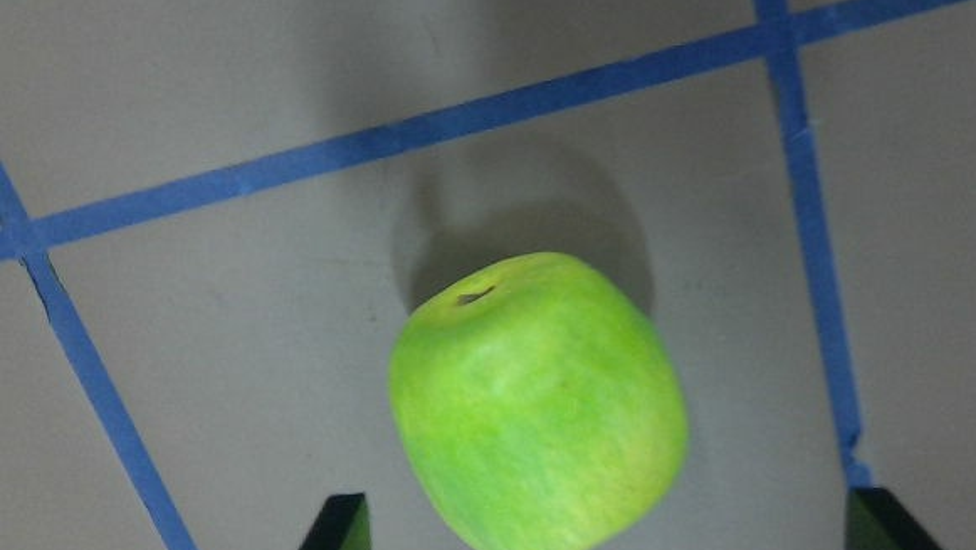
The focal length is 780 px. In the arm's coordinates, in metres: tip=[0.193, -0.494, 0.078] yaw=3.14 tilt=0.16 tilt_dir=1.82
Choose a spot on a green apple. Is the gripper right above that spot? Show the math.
Green apple: at (540, 411)
Going straight down, the gripper lands at: (587, 423)
Offset right in the image ~ -0.011 m
Offset up in the image ~ 0.004 m
Image right, in the arm's axes = (cos(yaw), sin(yaw)) = (cos(3.14), sin(3.14)) = (-1.000, 0.002)
Image up, in the arm's axes = (-sin(yaw), cos(yaw)) = (-0.002, -1.000)
Move = offset right * image right + offset up * image up = -0.011 * (-1.000, 0.002) + 0.004 * (-0.002, -1.000) = (0.011, -0.004) m
Goal = tip + move = (0.193, -0.494) + (0.011, -0.004) = (0.204, -0.498) m
Distance to move = sqrt(0.011**2 + (-0.004)**2) = 0.012 m
Lined up (within 0.02 m)? 0.012 < 0.02, so yes
